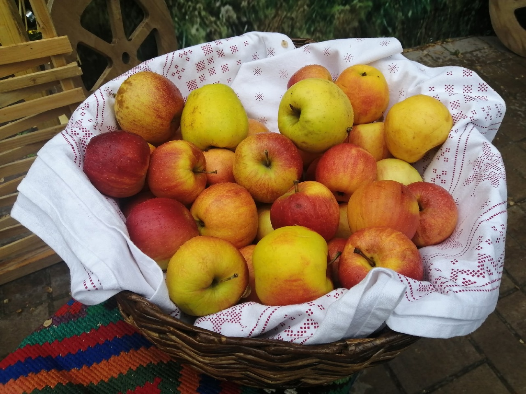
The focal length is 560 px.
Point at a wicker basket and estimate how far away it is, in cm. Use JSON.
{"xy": [259, 352], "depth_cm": 46.3}
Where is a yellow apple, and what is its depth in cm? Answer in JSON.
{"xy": [291, 266], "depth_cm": 51.2}
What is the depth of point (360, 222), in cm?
58.3
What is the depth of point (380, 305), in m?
0.470
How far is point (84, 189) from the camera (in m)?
0.553
